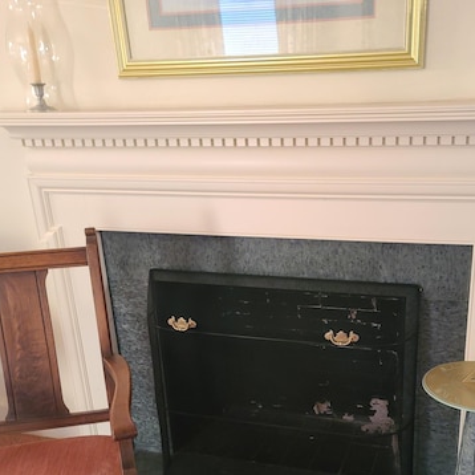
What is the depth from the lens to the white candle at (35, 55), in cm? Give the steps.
Edge pixels: (28, 26), (37, 84)
Actual size parallel to the image plane ≈ 16.8 cm
Size in the image = √((37 - 28)² + (84 - 26)²) = 59 px
Focal length ≈ 640 px
Distance from the camera = focal length · actual size / size in the image = 640 · 16.8 / 59 = 182.2 cm
